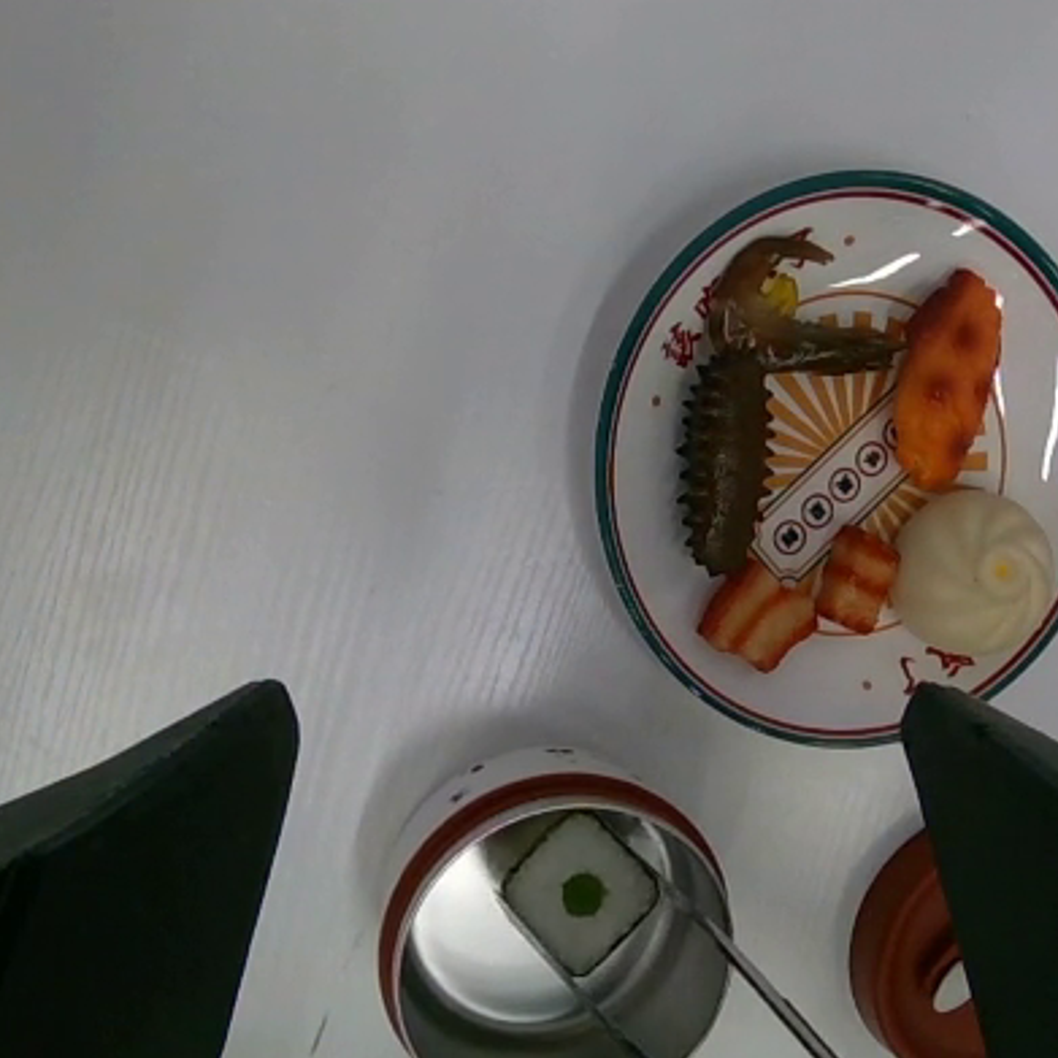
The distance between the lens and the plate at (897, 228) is 14in.
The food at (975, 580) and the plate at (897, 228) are 5in apart.
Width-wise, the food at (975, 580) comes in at 2in.
